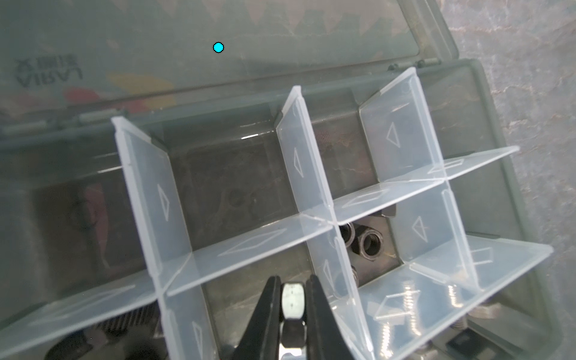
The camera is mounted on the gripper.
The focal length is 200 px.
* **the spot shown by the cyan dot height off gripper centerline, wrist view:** up by 9.9 centimetres
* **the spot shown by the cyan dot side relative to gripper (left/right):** left
